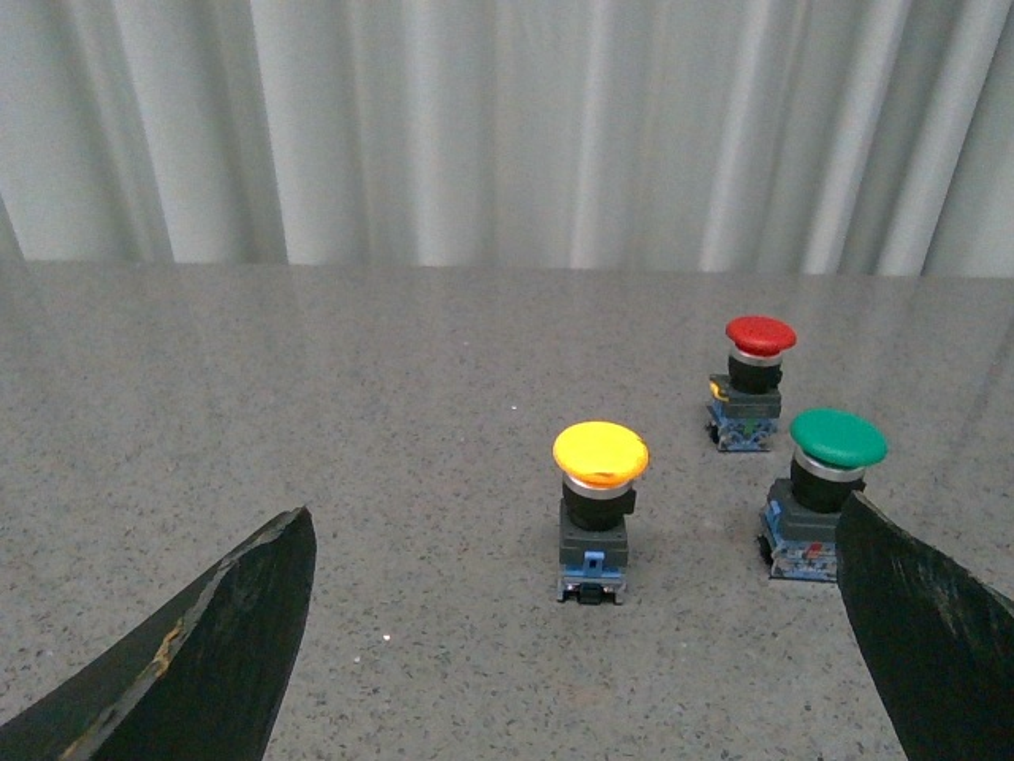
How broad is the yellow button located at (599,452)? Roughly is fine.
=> Approximately 4 centimeters.
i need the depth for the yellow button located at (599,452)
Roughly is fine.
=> It's 26 centimeters away.
